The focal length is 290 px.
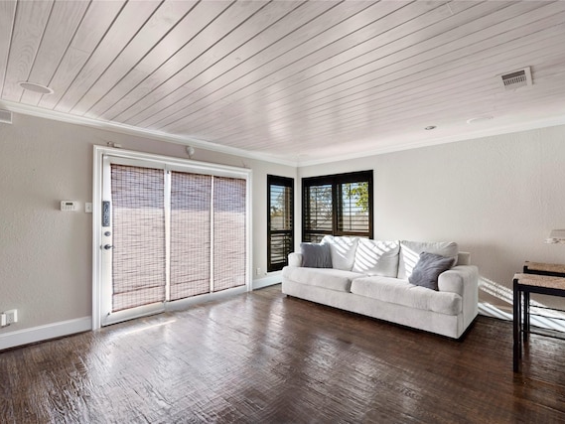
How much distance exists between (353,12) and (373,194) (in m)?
3.71

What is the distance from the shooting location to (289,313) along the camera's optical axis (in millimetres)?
3989

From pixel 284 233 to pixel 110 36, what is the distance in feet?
14.9

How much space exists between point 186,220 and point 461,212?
155 inches

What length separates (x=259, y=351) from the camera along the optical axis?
2851 millimetres

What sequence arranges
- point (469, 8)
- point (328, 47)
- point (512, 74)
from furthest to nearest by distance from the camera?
1. point (512, 74)
2. point (328, 47)
3. point (469, 8)

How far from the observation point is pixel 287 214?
5.98m

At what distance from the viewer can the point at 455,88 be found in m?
2.59

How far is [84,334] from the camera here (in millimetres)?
3241

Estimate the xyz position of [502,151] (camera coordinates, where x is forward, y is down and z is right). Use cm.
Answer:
(376, -77, 281)

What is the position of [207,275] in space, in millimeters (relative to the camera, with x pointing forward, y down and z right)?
(4559, 1007, -1200)

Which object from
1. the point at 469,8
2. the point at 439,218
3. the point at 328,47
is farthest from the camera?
the point at 439,218

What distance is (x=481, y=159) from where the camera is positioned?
3.92 metres

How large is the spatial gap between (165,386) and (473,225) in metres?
4.08

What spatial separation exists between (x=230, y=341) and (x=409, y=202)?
3.34 meters

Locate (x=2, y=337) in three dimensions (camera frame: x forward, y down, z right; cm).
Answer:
(282, 125, -279)

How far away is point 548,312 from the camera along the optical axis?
3.41m

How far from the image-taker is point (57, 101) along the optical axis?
2822mm

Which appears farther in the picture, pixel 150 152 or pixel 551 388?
pixel 150 152

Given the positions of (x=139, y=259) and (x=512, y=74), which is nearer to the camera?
(x=512, y=74)

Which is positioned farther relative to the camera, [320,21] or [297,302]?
[297,302]

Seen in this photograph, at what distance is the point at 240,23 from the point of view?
167 cm

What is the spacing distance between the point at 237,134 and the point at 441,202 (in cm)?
309
